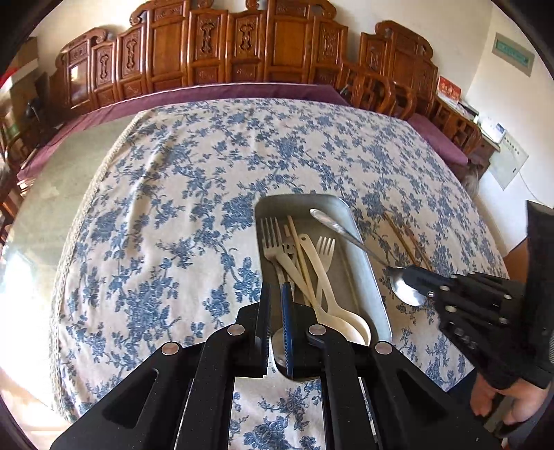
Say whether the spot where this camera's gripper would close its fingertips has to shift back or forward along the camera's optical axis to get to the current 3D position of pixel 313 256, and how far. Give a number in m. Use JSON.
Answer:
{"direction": "forward", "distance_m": 0.121}

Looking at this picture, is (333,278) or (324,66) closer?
(333,278)

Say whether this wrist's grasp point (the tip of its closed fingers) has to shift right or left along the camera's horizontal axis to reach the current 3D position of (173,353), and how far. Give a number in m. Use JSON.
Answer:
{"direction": "left", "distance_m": 0.038}

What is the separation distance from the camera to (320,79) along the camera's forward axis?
101.3cm

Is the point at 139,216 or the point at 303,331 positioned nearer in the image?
the point at 303,331

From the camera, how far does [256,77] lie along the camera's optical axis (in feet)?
3.206

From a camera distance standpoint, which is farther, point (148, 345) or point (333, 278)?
point (333, 278)

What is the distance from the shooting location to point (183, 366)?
6.3 centimetres

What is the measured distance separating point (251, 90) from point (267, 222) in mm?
941

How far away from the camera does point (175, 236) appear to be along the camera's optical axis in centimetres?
27.4

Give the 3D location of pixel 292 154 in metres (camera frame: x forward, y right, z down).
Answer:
(0.401, 0.032, -0.160)

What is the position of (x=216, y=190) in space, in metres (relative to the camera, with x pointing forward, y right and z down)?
(0.328, -0.097, -0.072)

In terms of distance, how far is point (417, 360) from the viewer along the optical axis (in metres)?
0.205

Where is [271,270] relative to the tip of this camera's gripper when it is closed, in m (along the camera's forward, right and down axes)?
(0.130, -0.006, 0.008)

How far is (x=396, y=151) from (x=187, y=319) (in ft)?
1.968

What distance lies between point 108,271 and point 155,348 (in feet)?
0.440

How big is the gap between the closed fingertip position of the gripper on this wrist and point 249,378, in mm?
134

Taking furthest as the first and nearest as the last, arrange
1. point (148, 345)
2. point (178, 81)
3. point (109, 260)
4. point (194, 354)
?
point (178, 81), point (109, 260), point (148, 345), point (194, 354)

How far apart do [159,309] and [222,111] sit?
498 millimetres

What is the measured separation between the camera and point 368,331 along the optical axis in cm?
19.8

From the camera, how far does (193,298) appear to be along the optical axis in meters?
0.232

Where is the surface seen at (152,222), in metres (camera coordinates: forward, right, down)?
(0.283, -0.188, -0.020)

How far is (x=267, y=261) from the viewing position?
0.266m

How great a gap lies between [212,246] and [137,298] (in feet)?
0.403

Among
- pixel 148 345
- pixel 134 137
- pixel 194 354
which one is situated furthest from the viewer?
pixel 134 137

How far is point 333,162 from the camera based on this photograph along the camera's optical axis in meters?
0.400

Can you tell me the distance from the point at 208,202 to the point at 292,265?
162 millimetres
